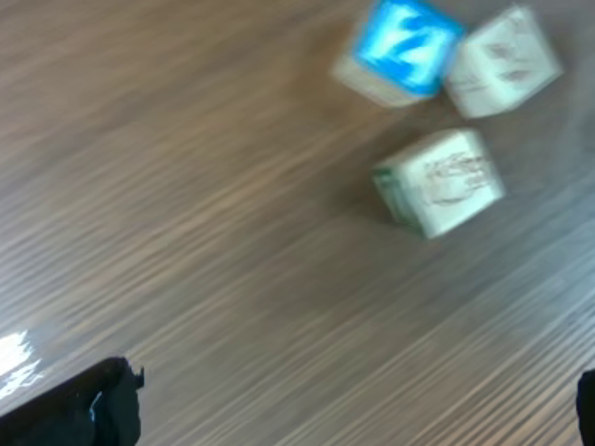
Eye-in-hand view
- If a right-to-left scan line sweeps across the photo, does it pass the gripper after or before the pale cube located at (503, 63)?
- After
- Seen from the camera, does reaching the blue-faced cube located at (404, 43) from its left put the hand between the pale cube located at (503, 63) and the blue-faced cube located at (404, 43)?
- No
